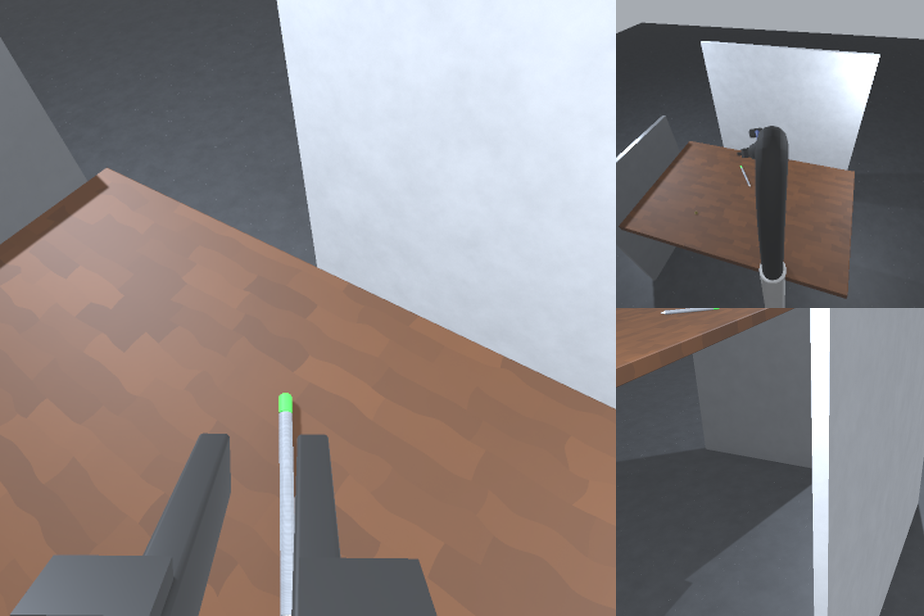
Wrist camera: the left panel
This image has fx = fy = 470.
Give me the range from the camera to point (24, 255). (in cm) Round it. ~46 centimetres
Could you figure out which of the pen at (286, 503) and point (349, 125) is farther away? point (349, 125)
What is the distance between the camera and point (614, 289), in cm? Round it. ~65 centimetres
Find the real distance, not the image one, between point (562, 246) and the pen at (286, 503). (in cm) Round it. ~56 centimetres
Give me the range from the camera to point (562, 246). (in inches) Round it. ~26 inches
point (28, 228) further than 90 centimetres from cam nope
